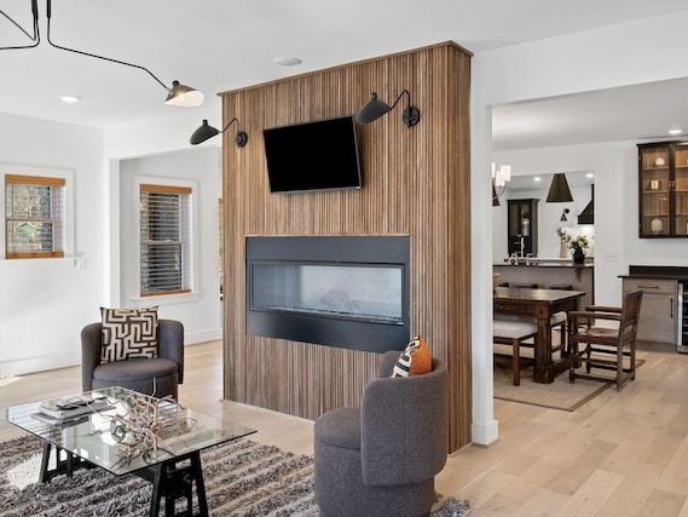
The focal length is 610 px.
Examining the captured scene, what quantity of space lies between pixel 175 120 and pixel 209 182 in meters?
1.96

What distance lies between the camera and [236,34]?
3.53 metres

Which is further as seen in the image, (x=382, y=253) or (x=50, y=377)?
(x=50, y=377)

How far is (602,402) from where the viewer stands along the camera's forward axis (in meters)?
4.87

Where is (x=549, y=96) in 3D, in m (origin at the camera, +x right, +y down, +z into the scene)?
(1.21, -0.95, 3.58)

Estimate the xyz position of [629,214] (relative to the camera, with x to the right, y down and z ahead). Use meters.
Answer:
(3.55, -0.54, 7.58)

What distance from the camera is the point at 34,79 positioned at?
4.51 m

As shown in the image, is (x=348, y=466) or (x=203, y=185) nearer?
(x=348, y=466)

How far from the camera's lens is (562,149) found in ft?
26.2

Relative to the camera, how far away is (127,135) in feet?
20.3

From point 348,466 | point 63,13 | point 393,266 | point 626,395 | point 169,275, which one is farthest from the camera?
point 169,275

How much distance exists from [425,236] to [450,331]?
59 centimetres

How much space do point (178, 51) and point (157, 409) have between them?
2.23m

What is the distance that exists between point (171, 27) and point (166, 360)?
7.61 feet

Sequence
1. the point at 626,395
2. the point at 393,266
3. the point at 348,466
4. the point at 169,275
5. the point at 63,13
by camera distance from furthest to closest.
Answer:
1. the point at 169,275
2. the point at 626,395
3. the point at 393,266
4. the point at 63,13
5. the point at 348,466

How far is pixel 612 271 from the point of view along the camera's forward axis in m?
7.68

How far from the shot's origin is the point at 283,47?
3.75m

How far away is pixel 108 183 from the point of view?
647 centimetres

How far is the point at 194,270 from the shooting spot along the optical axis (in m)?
7.49

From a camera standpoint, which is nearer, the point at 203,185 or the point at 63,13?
the point at 63,13

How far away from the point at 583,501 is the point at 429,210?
1.77 meters

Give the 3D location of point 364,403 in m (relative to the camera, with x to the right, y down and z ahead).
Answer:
(0.09, 0.63, 2.62)

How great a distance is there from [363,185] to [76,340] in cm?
401
